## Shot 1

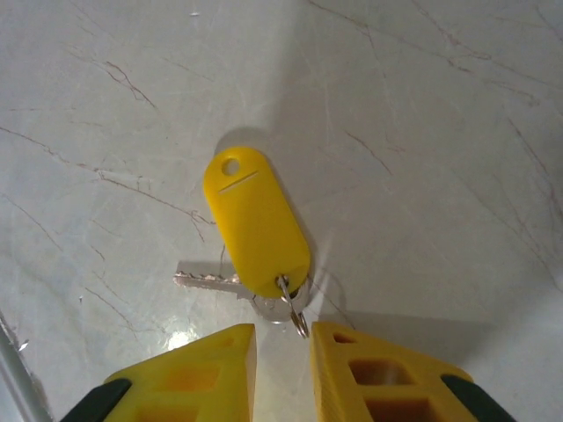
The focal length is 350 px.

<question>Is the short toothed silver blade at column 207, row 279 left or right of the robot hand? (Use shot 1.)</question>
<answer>left</answer>
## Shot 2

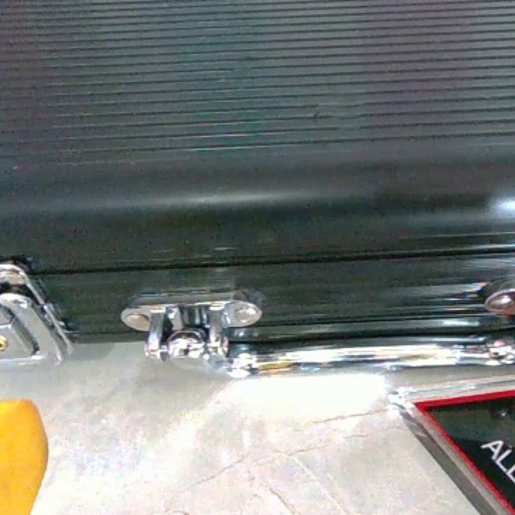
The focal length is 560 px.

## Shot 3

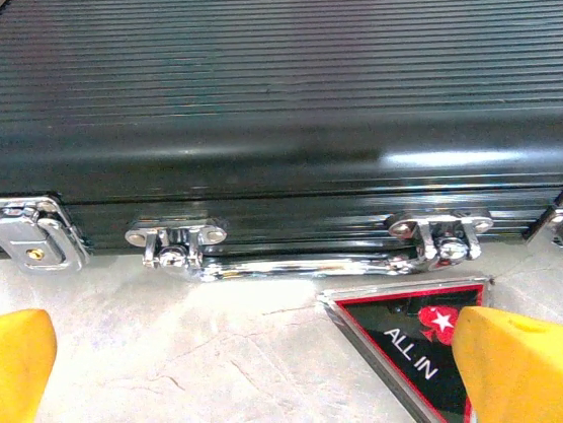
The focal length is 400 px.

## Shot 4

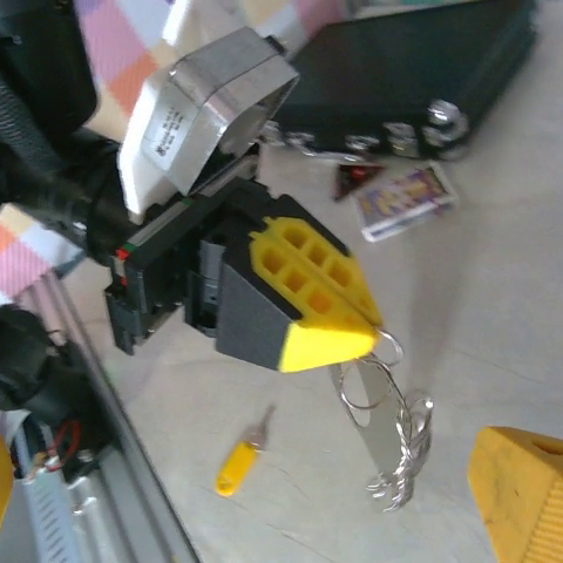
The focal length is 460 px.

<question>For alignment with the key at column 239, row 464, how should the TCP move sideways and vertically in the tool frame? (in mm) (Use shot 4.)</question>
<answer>4mm right / 233mm down</answer>
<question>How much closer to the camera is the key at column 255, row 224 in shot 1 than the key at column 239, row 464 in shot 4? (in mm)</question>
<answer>285mm</answer>
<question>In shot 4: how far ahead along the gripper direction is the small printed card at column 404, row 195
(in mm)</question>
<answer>381mm</answer>
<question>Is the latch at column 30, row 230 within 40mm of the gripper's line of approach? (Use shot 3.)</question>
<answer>no</answer>
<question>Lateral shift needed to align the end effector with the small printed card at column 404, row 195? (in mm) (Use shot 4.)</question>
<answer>168mm right</answer>
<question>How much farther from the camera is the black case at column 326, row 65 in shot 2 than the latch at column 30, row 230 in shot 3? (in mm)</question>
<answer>23mm</answer>
